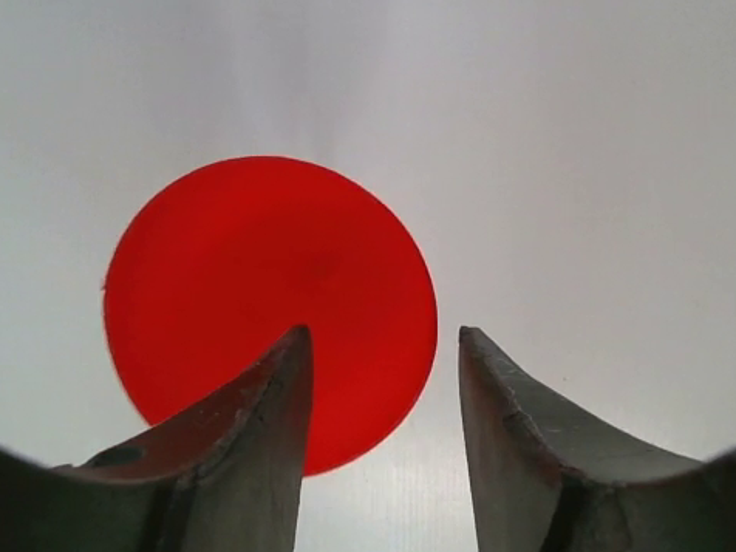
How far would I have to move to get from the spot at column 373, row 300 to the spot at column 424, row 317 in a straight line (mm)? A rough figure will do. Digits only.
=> 14
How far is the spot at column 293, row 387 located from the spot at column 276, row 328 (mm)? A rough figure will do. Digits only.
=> 42
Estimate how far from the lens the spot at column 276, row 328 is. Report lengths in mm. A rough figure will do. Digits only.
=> 159
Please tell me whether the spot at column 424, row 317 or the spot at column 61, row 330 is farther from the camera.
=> spot at column 61, row 330
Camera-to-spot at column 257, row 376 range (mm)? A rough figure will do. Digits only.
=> 111
